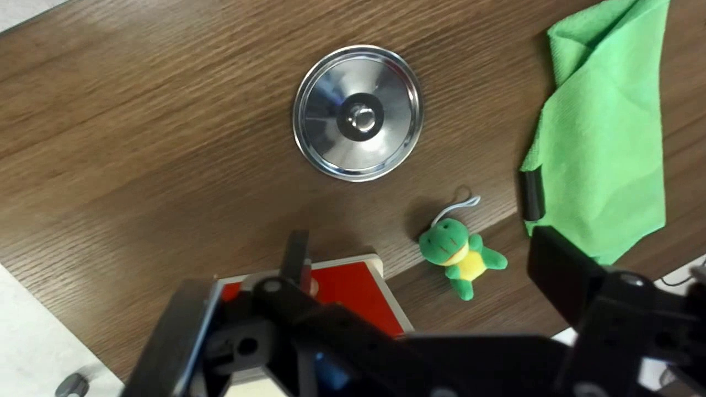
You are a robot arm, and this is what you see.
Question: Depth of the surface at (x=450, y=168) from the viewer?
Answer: 325 mm

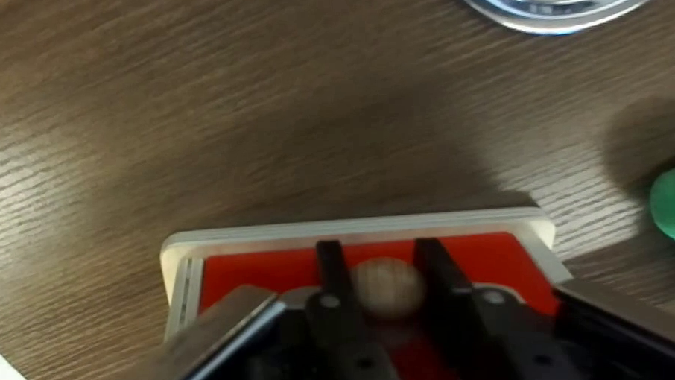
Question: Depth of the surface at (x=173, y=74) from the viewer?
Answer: 175 mm

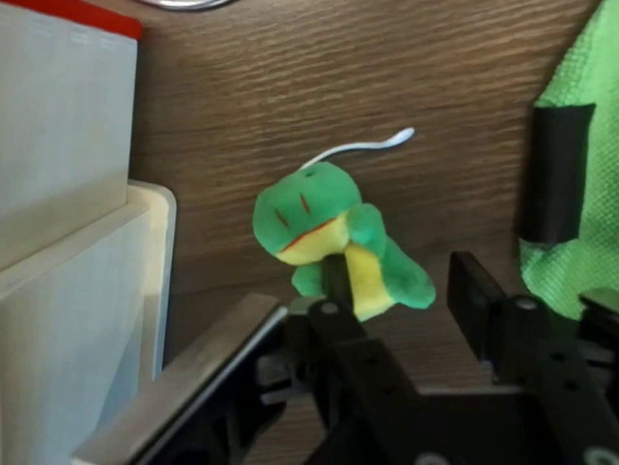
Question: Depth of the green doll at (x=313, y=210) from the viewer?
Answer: 163 mm

